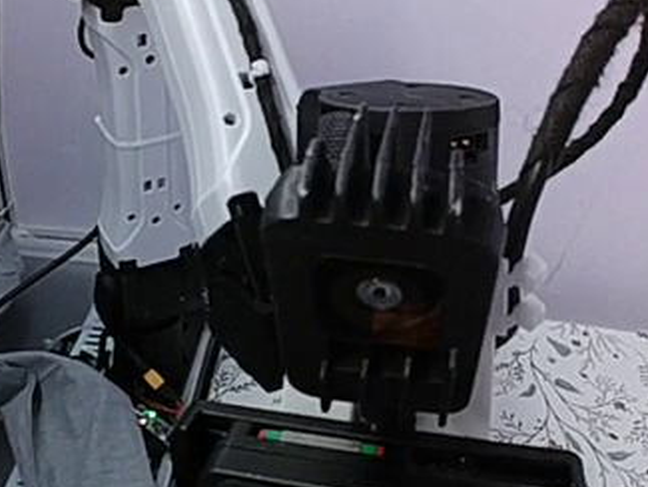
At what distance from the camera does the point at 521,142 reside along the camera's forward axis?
0.702m

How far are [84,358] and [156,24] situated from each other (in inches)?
15.39

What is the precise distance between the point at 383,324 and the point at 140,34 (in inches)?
13.27

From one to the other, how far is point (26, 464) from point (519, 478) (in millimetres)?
393

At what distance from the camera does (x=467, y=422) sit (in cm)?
19.8

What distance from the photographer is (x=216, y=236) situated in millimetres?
288

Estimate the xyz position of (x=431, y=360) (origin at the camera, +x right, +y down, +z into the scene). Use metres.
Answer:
(0.018, 0.020, 0.114)

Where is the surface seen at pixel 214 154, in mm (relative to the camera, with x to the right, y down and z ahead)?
(-47, -39, 289)

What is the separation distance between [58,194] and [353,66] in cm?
36.9

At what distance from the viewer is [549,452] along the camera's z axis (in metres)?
0.149

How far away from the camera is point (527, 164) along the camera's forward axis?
4.72 inches

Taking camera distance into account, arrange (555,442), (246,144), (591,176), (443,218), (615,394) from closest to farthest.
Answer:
(443,218) → (246,144) → (555,442) → (615,394) → (591,176)

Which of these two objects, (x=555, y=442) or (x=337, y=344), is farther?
(x=555, y=442)

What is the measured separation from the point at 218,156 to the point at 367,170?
0.199m

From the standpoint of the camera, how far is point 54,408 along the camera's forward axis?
478 millimetres

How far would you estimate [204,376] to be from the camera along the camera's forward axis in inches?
22.55

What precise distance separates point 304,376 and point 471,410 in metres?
0.095

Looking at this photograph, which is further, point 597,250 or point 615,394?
point 597,250

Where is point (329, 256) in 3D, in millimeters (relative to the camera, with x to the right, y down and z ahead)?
(1, 2, 100)

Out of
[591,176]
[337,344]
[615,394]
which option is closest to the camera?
[337,344]

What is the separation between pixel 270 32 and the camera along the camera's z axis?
314mm

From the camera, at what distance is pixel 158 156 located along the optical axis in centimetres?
43.9

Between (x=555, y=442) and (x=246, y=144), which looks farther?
(x=555, y=442)
